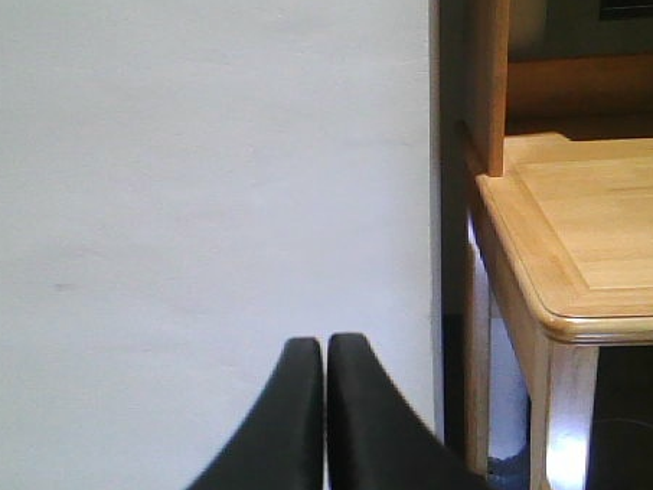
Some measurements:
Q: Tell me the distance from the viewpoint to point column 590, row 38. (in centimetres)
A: approximately 96.1 centimetres
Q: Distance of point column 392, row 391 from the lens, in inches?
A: approximately 3.8 inches
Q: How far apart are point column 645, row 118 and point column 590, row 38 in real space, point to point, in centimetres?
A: approximately 13.2 centimetres
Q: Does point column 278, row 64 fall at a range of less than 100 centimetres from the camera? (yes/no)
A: yes
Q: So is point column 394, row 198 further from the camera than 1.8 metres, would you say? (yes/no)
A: no
